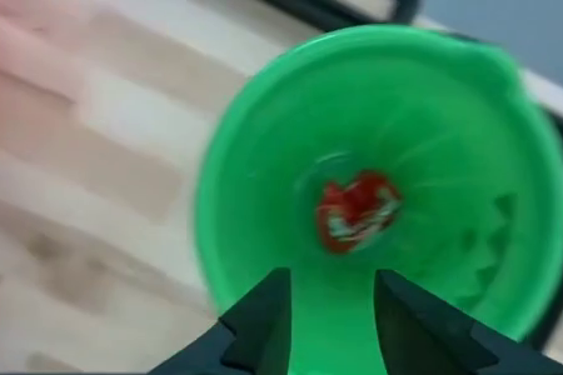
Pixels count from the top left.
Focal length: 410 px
The distance from the fingertips to the green bucket at pixel <397, 100> is 15.5cm.
